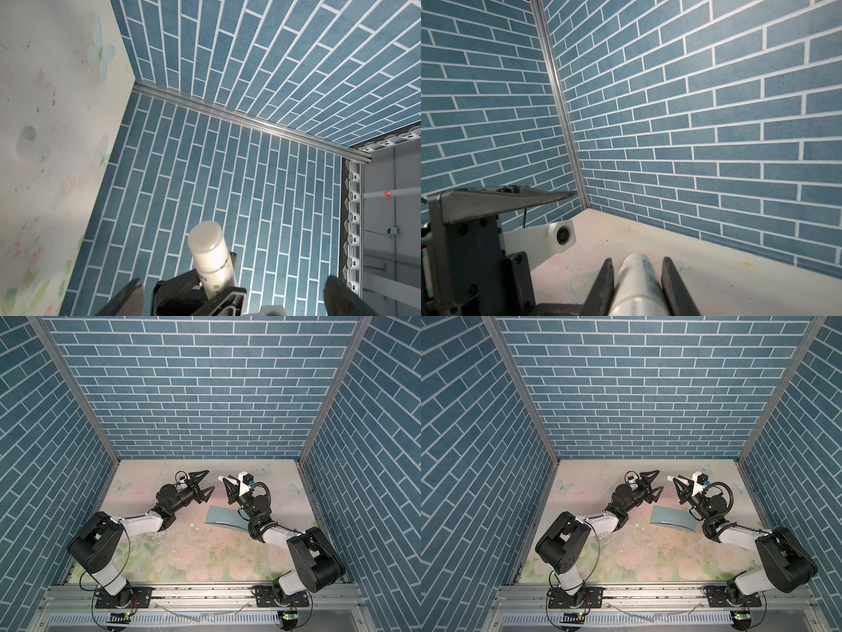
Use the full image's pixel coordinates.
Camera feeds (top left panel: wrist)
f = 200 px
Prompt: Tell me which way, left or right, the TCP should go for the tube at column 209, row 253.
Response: Left.

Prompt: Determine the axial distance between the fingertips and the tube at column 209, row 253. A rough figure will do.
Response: ~3 cm.

